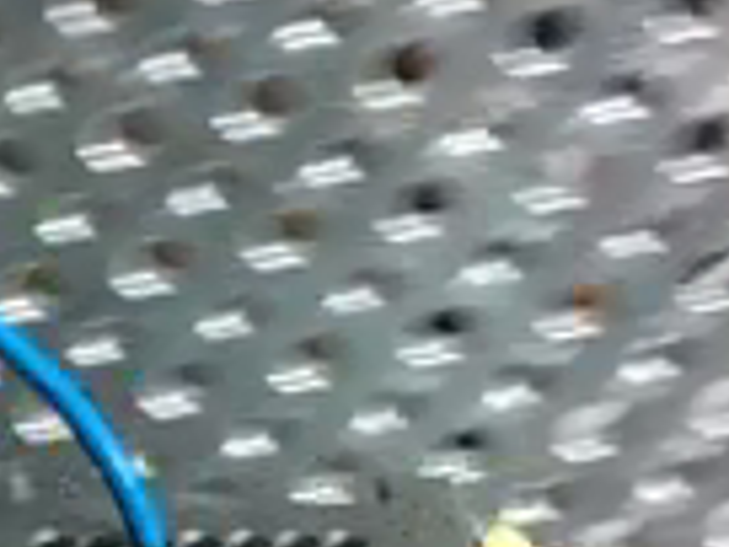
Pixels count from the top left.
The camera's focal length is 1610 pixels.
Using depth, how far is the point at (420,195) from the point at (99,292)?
approximately 4.9 cm
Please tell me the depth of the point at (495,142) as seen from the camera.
approximately 23.4 cm
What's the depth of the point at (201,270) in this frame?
approximately 23.8 cm
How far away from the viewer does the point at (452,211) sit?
approximately 23.7 cm
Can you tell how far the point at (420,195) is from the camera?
approximately 23.6 cm
